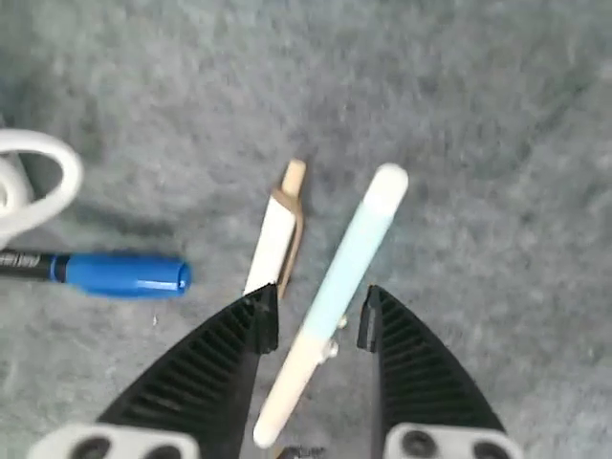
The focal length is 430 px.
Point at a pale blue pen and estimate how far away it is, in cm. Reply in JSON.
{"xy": [377, 209], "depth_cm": 14.0}
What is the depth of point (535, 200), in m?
0.146
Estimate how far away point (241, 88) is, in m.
0.133
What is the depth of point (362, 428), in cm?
19.8
